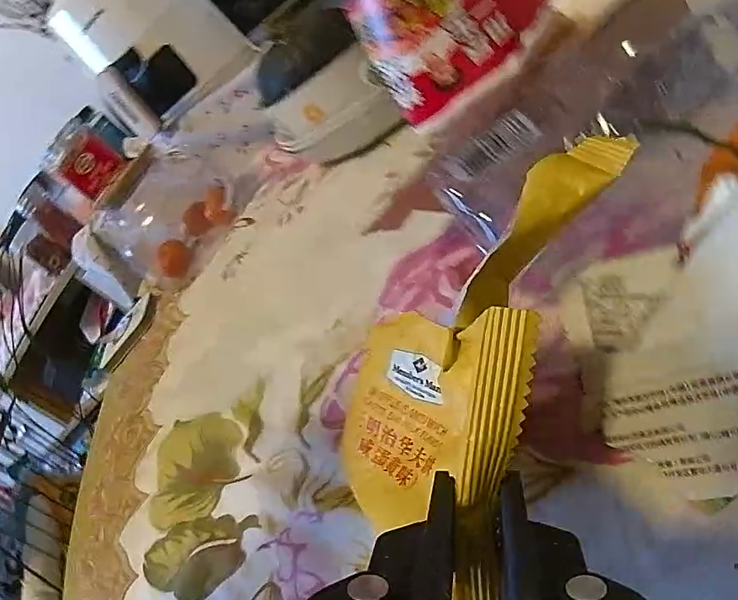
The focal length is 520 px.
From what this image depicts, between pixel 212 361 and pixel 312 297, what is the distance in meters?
0.100

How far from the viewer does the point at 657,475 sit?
117mm

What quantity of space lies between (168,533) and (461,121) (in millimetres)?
269

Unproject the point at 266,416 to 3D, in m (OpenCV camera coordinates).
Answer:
(-0.056, 0.060, 0.268)

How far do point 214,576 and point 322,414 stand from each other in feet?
0.326

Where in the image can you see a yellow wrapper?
[430, 401]

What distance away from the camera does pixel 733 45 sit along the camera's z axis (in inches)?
6.22

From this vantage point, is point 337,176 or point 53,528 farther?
point 53,528

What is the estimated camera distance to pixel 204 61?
1.943 feet

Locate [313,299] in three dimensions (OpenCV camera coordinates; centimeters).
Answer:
(-3.3, -0.1, 30.7)

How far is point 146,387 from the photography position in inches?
16.86

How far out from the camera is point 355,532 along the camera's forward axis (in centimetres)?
18.1

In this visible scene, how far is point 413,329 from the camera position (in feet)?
0.607

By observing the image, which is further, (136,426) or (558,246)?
(136,426)

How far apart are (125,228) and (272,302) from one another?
0.838ft

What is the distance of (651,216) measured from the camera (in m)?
0.174

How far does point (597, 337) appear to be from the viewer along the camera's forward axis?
0.130 meters
